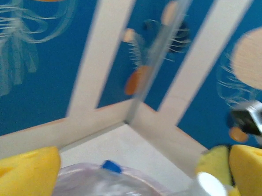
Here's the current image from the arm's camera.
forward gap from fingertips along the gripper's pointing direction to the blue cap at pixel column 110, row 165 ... 10.6 cm
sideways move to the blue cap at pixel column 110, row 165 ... left: 4.6 cm
